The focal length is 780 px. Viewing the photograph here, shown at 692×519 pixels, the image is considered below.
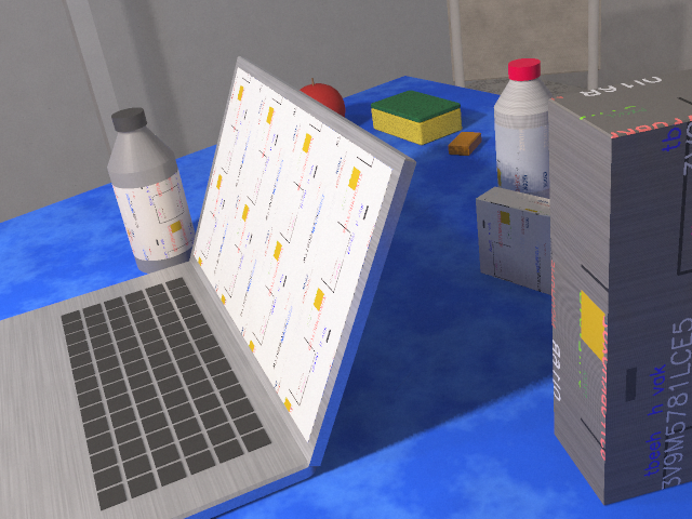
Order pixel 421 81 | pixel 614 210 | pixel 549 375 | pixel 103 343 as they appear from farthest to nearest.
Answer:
pixel 421 81, pixel 103 343, pixel 549 375, pixel 614 210

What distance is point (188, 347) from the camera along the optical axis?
621 mm

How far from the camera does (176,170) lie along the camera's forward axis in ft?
2.46

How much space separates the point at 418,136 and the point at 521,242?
0.36 m

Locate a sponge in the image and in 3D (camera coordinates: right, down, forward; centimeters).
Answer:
(416, 117), at (8.7, -17.4, 95.8)

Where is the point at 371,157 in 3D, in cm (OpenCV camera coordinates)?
(1.5, -6.0, 46.0)

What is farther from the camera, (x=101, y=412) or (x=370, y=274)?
(x=101, y=412)

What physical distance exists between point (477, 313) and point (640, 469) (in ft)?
0.71

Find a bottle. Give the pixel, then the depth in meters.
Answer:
(149, 194), 0.729 meters

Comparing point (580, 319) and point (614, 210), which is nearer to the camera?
point (614, 210)

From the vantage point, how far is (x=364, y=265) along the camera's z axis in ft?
1.49

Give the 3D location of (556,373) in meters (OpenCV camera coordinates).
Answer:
(0.126, 0.068, 0.468)

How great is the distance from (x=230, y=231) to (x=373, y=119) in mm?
432

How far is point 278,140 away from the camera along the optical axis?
1.939 feet

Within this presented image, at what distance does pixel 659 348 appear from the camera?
39.7 cm

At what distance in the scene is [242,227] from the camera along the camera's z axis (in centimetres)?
63.7

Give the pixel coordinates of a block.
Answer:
(464, 143)

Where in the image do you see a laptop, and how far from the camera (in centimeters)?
(211, 331), 63.7 centimeters

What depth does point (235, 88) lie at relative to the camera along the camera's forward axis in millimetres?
694

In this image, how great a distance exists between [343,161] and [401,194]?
0.07 meters

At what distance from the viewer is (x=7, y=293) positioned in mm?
777
